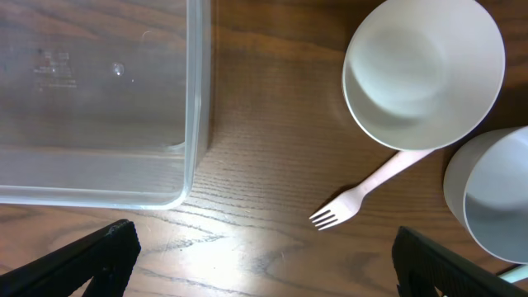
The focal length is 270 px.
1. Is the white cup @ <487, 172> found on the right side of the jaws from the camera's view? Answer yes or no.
yes
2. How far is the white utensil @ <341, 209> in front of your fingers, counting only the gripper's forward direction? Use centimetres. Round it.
The white utensil @ <341, 209>: 14 centimetres.
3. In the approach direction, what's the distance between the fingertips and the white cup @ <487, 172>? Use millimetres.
The white cup @ <487, 172>: 155 millimetres.
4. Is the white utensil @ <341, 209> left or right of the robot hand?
Right, no doubt.
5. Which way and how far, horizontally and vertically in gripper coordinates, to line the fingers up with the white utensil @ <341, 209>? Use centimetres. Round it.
Go 8 centimetres right and 9 centimetres down.
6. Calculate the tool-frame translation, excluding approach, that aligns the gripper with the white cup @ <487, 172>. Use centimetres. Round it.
Shift 22 centimetres right and 6 centimetres down.
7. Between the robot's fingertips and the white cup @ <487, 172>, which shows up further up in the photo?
In the photo, the white cup @ <487, 172> appears further up.
